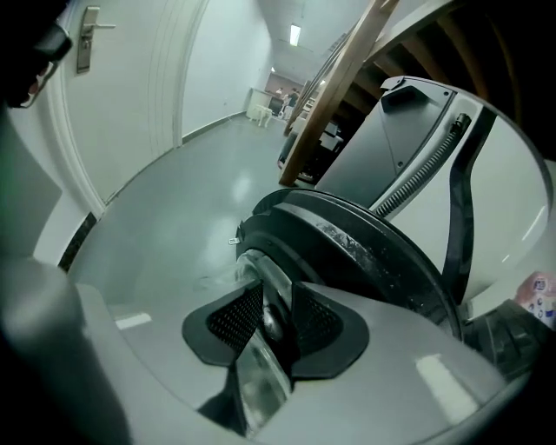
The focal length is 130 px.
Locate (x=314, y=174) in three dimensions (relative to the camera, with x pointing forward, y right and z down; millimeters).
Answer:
(1522, 420, -528)

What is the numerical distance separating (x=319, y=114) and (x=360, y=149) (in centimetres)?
70.9

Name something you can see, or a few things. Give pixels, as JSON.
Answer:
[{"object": "door", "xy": [347, 243]}]

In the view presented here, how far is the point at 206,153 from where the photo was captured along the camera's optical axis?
122.7 centimetres

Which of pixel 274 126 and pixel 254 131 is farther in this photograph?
pixel 274 126

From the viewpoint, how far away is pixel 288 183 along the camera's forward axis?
1.325m

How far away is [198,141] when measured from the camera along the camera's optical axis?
4.357 feet

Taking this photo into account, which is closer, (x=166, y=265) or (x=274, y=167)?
(x=166, y=265)

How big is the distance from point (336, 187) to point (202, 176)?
1051 millimetres

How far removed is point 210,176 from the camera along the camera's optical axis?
1045 mm

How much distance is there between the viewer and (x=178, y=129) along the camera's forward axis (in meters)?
0.982

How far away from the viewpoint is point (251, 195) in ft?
3.559

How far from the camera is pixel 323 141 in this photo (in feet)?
3.941

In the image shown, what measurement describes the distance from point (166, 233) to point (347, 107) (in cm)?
189.4

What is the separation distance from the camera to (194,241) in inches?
26.33

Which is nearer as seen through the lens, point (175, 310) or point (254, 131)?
point (175, 310)

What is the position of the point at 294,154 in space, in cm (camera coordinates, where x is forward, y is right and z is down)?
(109.8, 13.1, -56.4)

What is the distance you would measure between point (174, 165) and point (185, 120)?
1.961ft
